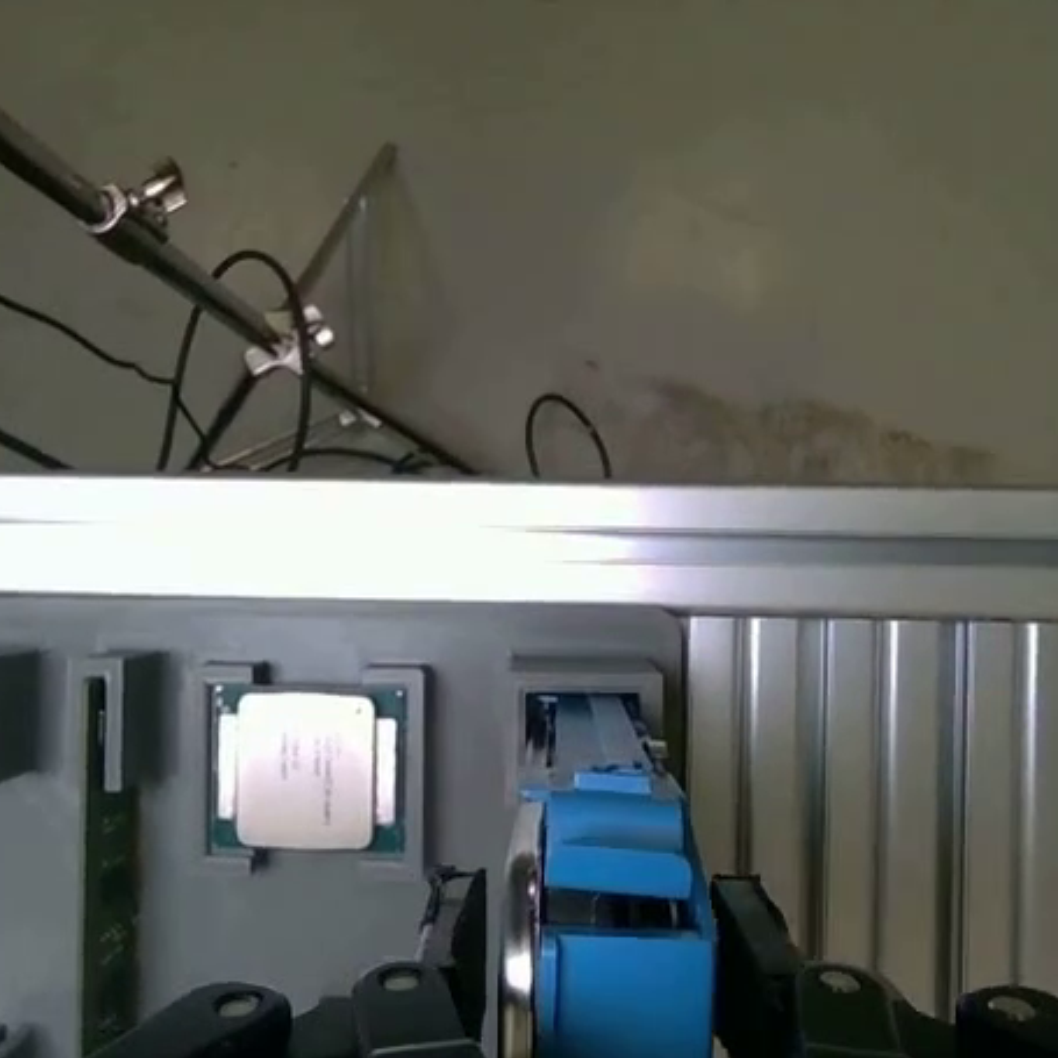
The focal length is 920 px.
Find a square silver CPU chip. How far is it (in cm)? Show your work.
Pixel: (305, 745)
Edges: (305, 694), (305, 847)
Size in pixels = 847 - 694 = 153 px
Actual size ≈ 4.1 cm
Distance = focal length × actual size / size in pixels = 920 × 4.1 / 153 = 24.7 cm
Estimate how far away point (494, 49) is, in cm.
112.1
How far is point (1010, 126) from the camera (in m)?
1.100
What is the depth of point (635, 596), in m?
0.263
